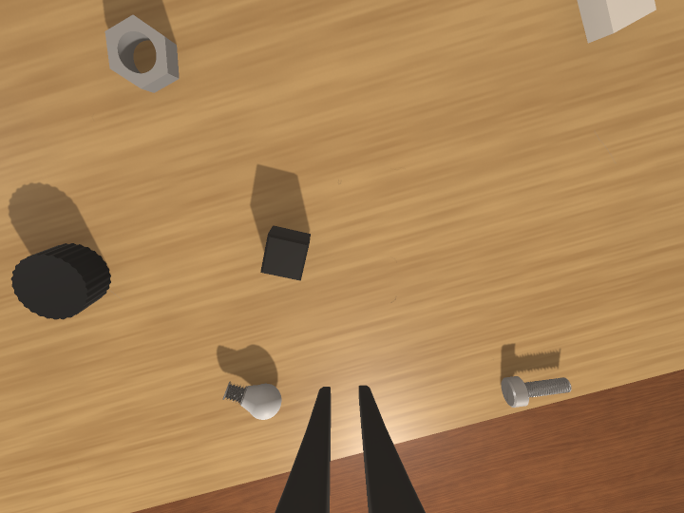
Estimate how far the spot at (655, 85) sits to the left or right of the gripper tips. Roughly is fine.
Right: 7 inches
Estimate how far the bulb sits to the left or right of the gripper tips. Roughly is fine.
Left: 2 inches
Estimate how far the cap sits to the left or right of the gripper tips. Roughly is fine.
Left: 6 inches
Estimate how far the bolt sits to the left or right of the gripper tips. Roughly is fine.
Right: 5 inches
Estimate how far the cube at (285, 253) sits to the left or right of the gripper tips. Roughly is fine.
Left: 1 inch
